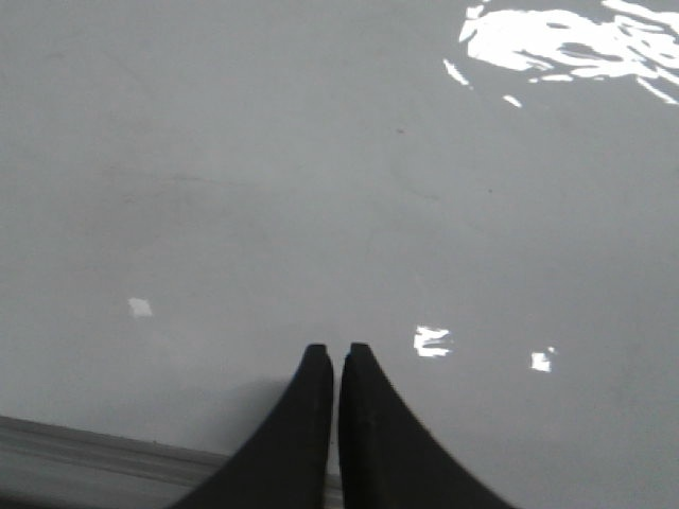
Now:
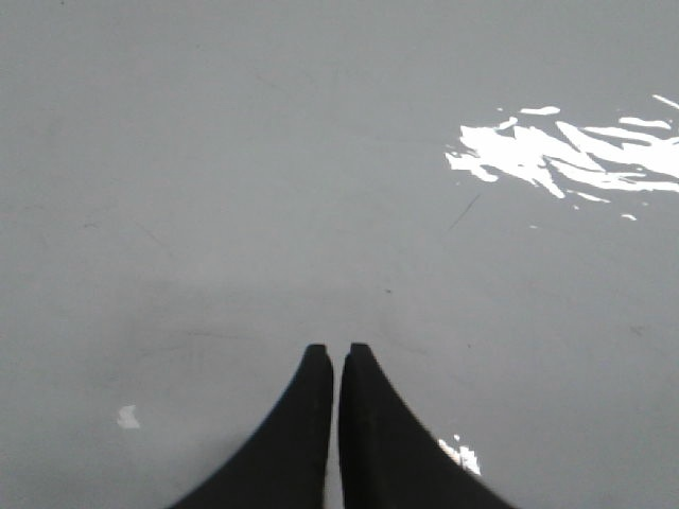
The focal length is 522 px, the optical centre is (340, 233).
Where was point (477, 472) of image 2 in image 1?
[491, 320]
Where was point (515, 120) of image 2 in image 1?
out of view
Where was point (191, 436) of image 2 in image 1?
[185, 284]
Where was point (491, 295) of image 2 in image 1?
[518, 134]
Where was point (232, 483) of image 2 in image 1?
on the gripper
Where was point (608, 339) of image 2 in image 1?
[646, 181]
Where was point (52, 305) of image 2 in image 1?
[21, 146]
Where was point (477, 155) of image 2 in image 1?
out of view
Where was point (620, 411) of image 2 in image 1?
[652, 258]
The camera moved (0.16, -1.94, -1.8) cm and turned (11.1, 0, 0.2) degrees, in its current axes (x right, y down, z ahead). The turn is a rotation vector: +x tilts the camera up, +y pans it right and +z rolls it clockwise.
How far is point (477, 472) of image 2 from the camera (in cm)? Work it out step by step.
Match in image 1: (491, 320)
Lens distortion: small
Corrected for the turn = (491, 320) rotated by (-11.1, 0, -0.2) degrees = (500, 428)
Disparity in y = 428 - 472 = -44 px
Pixels from centre = 428 - 233 = 195 px
Depth = (focal length * move down - pixels from centre * move ahead) / disparity = (522 * (-1.94) - 195 * (-1.8)) / (-44) = (-1012.68 - (-351)) / (-44) = -661.68 / (-44) = 15.0 cm
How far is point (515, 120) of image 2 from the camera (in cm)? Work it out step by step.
Match in image 1: out of view, so can't triangulate
Estimated depth ~ 18.9 cm
